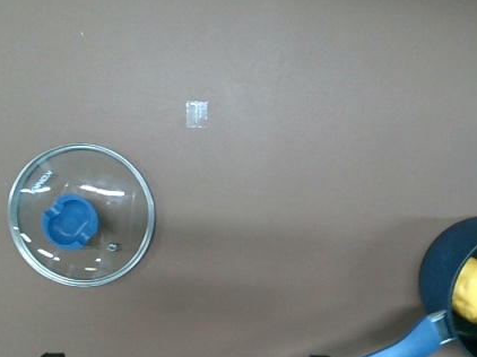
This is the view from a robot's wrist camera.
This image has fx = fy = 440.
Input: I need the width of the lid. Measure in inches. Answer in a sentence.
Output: Width-wise, the lid comes in at 6.8 inches.
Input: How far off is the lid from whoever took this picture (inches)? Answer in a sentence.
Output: From the viewpoint of this photo, the lid is 18.5 inches away.
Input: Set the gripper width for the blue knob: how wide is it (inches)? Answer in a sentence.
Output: From the image, the width of the blue knob is estimated at 2.3 inches.
